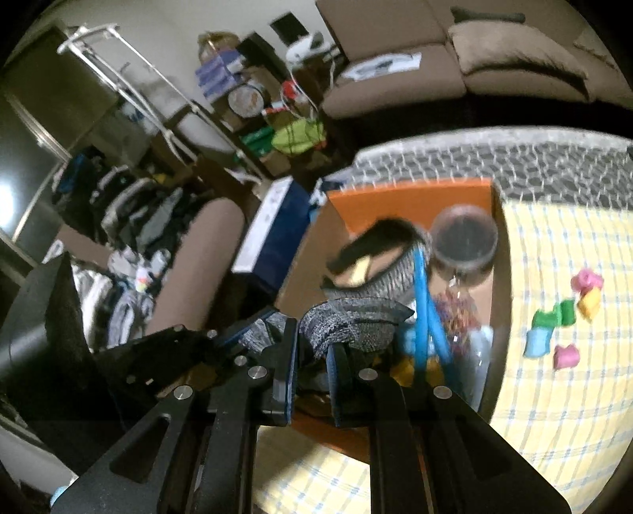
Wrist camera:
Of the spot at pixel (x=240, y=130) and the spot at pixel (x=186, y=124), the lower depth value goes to the spot at pixel (x=186, y=124).
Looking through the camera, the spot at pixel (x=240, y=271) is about 30.0 in away.
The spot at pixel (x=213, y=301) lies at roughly 28.7 in from the camera.
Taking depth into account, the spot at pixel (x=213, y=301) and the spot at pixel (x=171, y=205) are 15.0 in apart.
